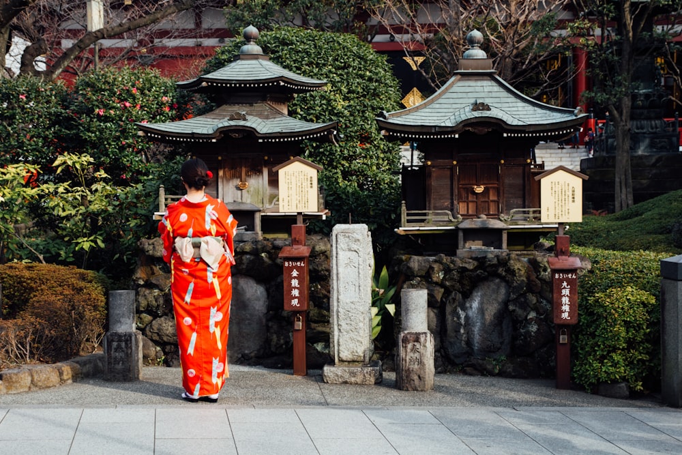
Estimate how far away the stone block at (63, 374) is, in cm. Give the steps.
Opposite edges: (61, 362), (68, 383)
Real span: about 22.8 cm
Apparent span = sqrt((68 - 61)^2 + (383 - 362)^2) = 22 px
Focal length: about 760 px
Distance from the camera = focal length * real span / apparent span = 760 * 22.8 / 22 = 787.6 cm
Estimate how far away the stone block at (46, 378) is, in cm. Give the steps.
Opposite edges: (31, 376), (59, 376)
Real span: about 29.5 cm
Apparent span = 59 - 31 = 28 px
Distance from the camera = focal length * real span / apparent span = 760 * 29.5 / 28 = 800.7 cm
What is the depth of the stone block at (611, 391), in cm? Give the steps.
Opposite edges: (597, 390), (629, 390)
Real span: about 34.7 cm
Apparent span = 629 - 597 = 32 px
Distance from the camera = focal length * real span / apparent span = 760 * 34.7 / 32 = 824.1 cm
